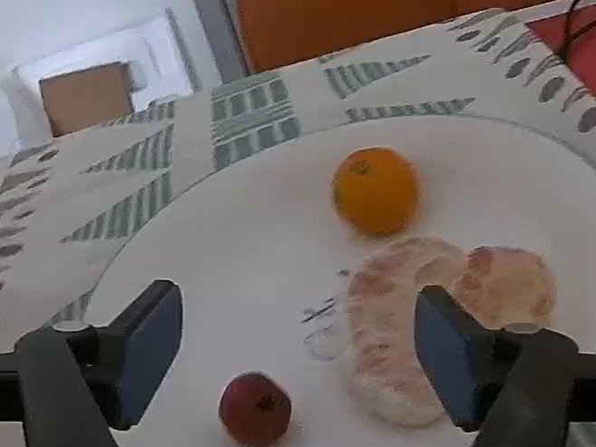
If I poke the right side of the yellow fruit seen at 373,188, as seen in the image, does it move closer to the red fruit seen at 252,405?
yes
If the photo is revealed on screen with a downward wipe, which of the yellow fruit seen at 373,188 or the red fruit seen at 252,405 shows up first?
the yellow fruit
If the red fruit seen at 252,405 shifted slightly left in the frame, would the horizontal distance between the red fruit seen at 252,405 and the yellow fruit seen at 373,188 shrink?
no
